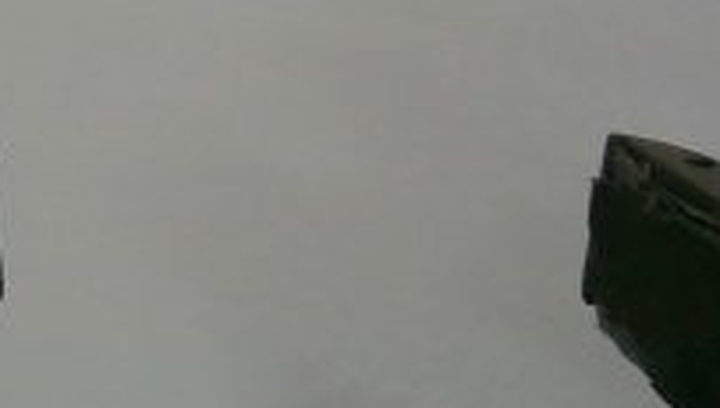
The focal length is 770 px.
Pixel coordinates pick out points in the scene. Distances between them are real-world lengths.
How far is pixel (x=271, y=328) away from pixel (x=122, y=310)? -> ~42 mm
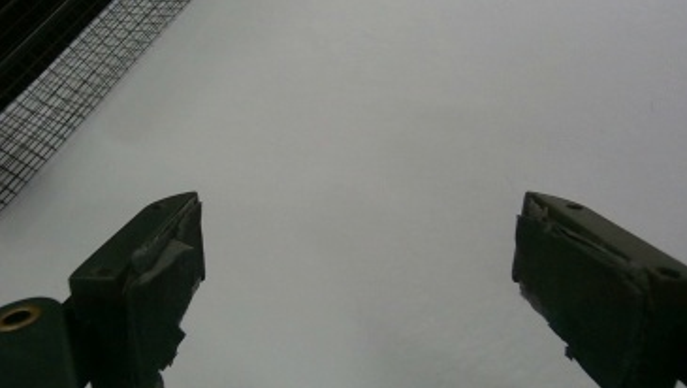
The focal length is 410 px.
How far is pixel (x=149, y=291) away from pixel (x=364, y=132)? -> ~205 mm
